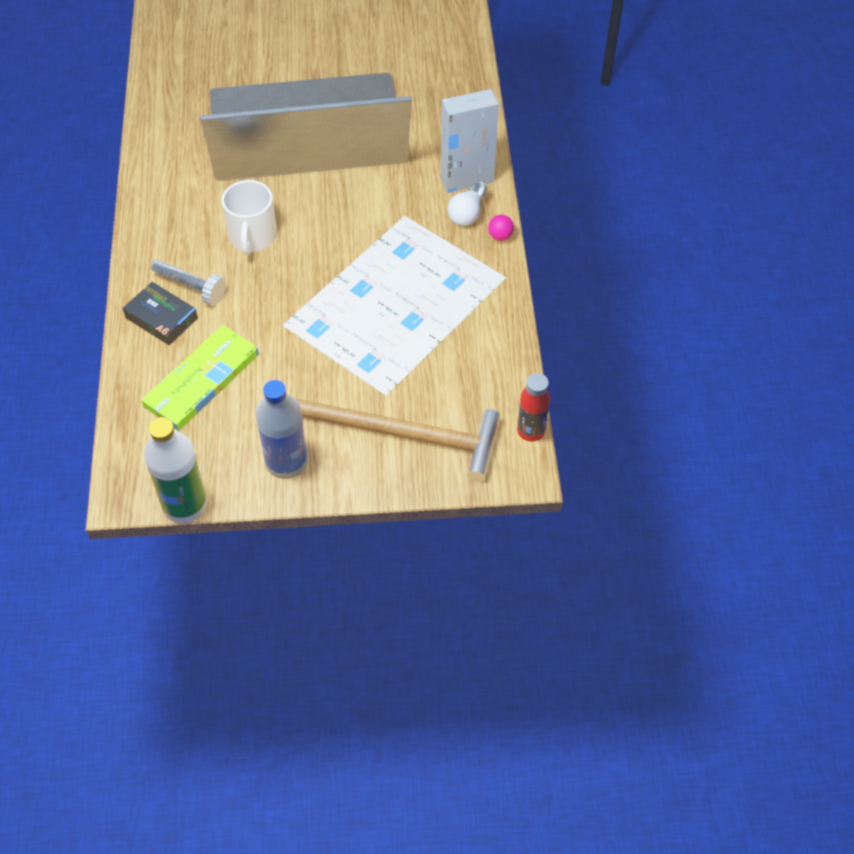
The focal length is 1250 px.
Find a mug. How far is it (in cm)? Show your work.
Location: (254, 226)
Endpoints: (243, 181), (256, 250)
Size in the image = √((256 - 243)² + (250 - 181)²) = 70 px
Physical size ≈ 11.2 cm
Distance from the camera = focal length × physical size / size in the image = 1250 × 11.2 / 70 = 200.0 cm
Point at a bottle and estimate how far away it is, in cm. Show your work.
Location: (174, 473)
Endpoints: (151, 477), (197, 462)
Size in the image = √((197 - 151)² + (477 - 462)²) = 48 px
Physical size ≈ 6.2 cm
Distance from the camera = focal length × physical size / size in the image = 1250 × 6.2 / 48 = 161.5 cm
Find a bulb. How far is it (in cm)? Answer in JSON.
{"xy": [467, 204], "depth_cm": 202.7}
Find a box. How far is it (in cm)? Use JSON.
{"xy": [200, 377], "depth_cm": 187.0}
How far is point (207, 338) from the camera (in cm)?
191.1
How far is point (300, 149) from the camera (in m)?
2.050
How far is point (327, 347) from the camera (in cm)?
192.7
